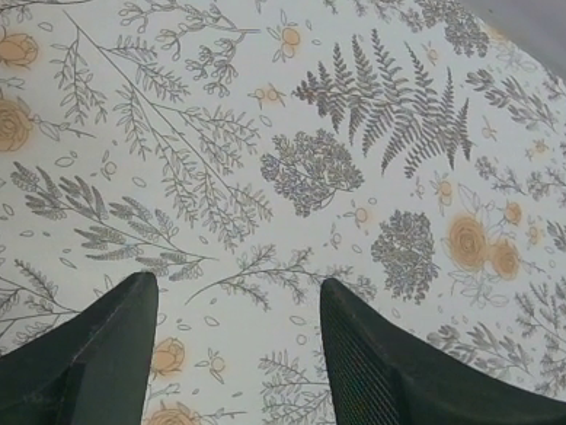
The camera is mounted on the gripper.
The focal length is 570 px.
Measured from the camera, the spot at (396, 79) sits behind the spot at (245, 339) by 89 mm.
Measured from the camera, the spot at (493, 152) sits behind the spot at (50, 83) by 170 mm.
The real-world distance between the spot at (493, 152) and the spot at (50, 83) is approximately 327 mm.
The spot at (216, 121) lies at roughly 327 mm from the camera.
The spot at (96, 155) lies at roughly 288 mm from the camera.
The spot at (245, 339) and the spot at (216, 121) are 125 mm apart.
Along the camera's viewing axis, the spot at (175, 357) is 295 mm out.
The vector from the spot at (96, 155) to the spot at (396, 79) has a length of 220 mm.
